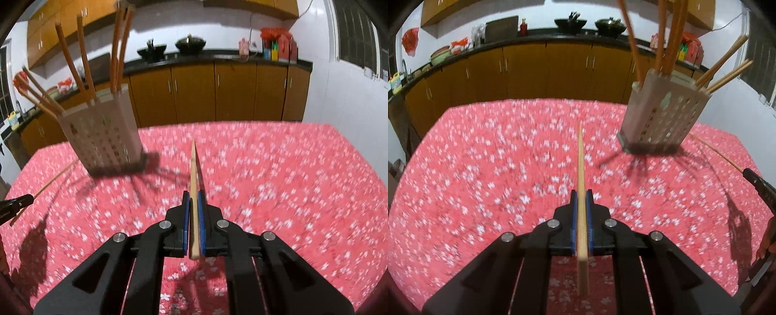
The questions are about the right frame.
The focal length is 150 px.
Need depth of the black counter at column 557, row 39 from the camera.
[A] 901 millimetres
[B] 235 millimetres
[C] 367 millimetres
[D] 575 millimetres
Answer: A
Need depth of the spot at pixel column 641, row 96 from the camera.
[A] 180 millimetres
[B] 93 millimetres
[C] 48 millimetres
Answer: A
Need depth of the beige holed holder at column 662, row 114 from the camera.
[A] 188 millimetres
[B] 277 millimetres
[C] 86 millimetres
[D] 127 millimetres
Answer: A
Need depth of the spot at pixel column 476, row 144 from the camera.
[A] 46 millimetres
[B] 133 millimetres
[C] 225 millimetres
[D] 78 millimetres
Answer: C
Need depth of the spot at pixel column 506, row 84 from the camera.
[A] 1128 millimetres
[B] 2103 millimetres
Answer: A
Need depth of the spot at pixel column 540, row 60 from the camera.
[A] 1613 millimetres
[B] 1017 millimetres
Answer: B
